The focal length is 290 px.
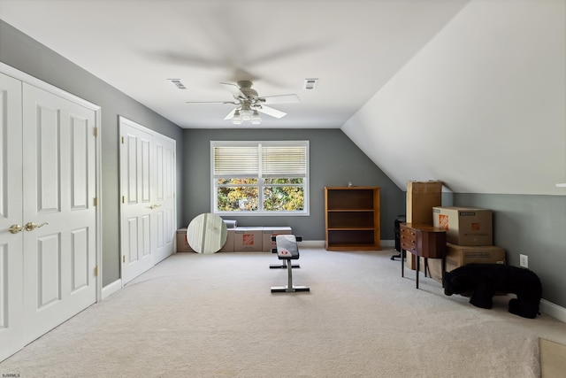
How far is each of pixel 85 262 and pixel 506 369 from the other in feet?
12.2

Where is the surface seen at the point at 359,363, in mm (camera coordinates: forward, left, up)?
(2074, -541, -1233)

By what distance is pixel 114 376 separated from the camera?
6.38ft

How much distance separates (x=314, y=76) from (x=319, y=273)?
2658mm

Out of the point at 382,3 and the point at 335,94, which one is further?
the point at 335,94

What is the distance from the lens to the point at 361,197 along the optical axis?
20.0 feet

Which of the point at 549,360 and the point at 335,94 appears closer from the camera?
the point at 549,360

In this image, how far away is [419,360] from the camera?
2104 mm

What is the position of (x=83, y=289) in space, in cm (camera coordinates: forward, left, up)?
(298, 203, -103)

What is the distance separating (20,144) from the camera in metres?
2.27

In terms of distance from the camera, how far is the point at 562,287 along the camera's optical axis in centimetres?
271

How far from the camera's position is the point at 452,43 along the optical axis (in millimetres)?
2328

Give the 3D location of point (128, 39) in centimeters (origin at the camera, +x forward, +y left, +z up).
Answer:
(244, 128, 124)

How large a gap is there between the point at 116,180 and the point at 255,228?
110 inches

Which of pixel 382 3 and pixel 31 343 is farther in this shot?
pixel 31 343

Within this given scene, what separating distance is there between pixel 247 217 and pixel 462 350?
4.49m

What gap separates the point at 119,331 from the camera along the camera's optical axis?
2.55 meters

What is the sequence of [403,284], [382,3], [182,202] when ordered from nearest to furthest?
[382,3], [403,284], [182,202]

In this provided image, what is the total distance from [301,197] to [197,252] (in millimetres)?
2369

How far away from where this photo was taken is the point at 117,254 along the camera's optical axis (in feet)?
11.9

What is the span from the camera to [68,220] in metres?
2.78

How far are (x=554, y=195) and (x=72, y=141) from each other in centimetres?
467

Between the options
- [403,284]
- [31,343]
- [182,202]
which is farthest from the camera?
[182,202]
